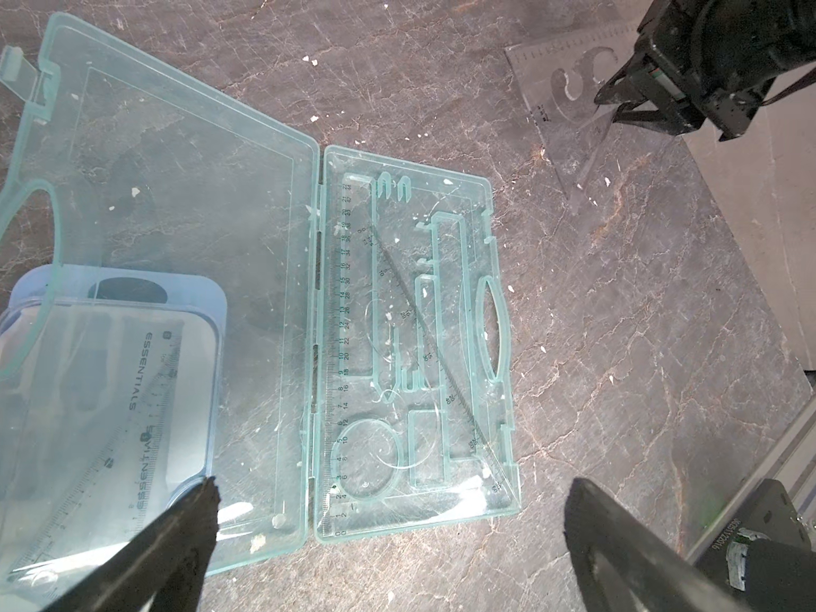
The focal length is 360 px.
hand lateral shift for the teal translucent board at <246, 333>: left 3.7 inches
the ruler at <115, 496> lateral side relative to the gripper: left
fingers to the teal translucent board at <246, 333> forward along the approach axis: 5.4 inches
tool tip to the ruler at <115, 496> along axis: 2.1 inches
